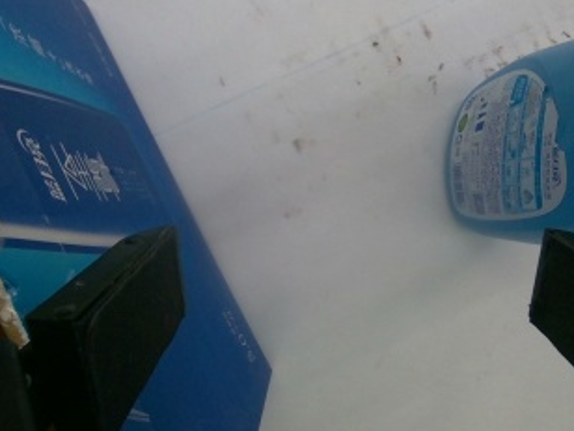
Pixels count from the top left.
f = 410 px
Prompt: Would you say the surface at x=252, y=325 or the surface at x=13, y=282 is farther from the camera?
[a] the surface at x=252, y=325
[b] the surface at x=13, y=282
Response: [a] the surface at x=252, y=325

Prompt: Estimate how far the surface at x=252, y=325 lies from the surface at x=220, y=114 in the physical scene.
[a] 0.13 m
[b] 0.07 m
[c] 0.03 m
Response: [a] 0.13 m

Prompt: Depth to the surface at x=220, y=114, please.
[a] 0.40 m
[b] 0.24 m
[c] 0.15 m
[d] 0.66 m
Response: [b] 0.24 m

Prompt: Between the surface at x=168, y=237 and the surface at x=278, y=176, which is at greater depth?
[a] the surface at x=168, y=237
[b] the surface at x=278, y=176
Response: [b] the surface at x=278, y=176

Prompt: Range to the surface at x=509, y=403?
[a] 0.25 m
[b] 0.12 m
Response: [a] 0.25 m

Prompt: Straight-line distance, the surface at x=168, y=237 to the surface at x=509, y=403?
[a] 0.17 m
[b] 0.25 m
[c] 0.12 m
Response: [b] 0.25 m

